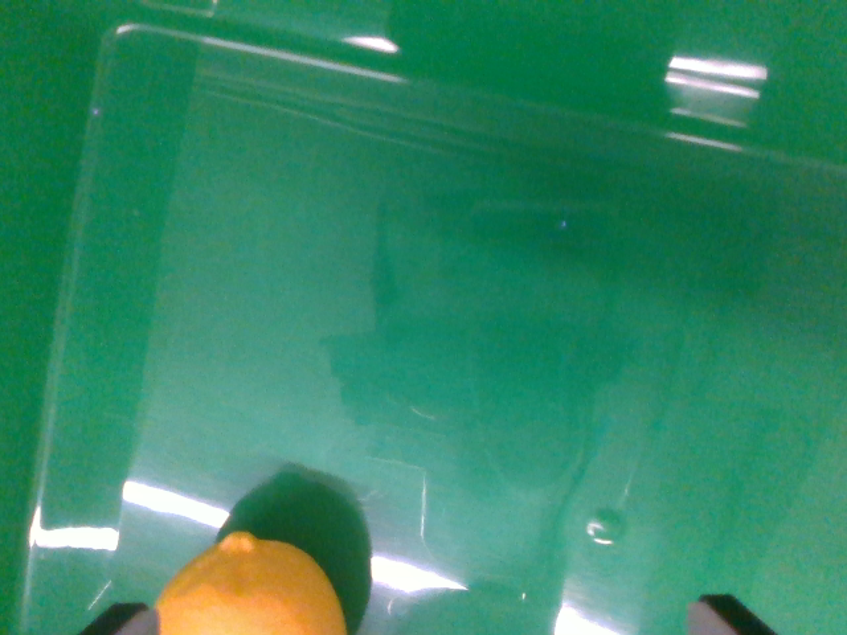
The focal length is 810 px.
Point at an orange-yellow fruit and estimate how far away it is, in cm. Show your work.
Location: (252, 585)
Opposite edges: (170, 583), (330, 583)
Size in pixels = 330 - 170 = 160 px
Real size ≈ 4.2 cm
Depth = focal length · real size / size in pixels = 810 · 4.2 / 160 = 21.3 cm
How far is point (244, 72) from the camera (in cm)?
23.6
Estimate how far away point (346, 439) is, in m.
0.246
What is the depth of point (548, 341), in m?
0.239
